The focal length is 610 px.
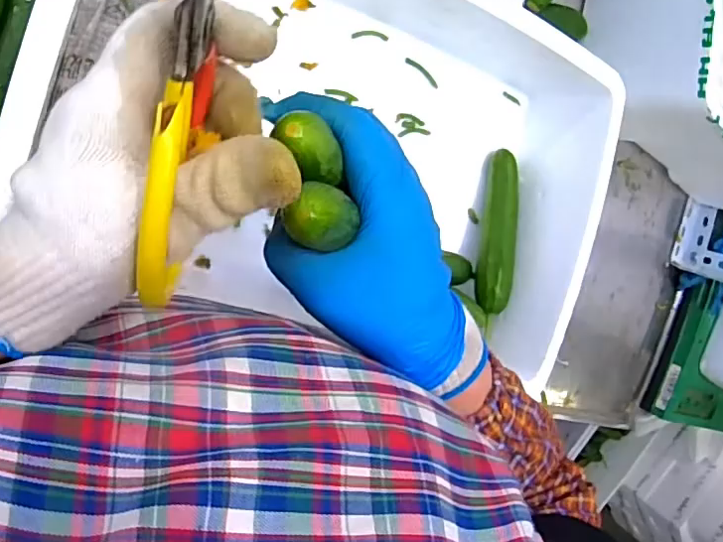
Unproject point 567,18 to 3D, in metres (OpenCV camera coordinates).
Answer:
(0.215, -0.236, 0.538)

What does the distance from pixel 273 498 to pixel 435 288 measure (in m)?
0.14

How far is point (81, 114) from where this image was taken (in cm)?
19.0

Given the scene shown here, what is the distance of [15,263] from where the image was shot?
193 mm

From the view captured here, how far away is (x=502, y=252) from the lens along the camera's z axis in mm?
501

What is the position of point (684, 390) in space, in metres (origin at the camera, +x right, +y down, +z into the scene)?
(0.453, 0.154, 0.738)

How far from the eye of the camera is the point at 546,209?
1.640 ft

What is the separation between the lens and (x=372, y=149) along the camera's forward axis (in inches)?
10.91

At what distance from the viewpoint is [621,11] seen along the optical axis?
540 mm

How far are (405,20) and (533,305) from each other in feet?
0.81

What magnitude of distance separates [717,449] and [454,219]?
3.853 feet

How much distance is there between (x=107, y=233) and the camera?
0.634ft

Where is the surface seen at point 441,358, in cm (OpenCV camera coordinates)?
(4.2, 4.3, 30.5)

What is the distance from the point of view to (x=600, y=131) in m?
0.46

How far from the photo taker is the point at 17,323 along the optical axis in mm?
198
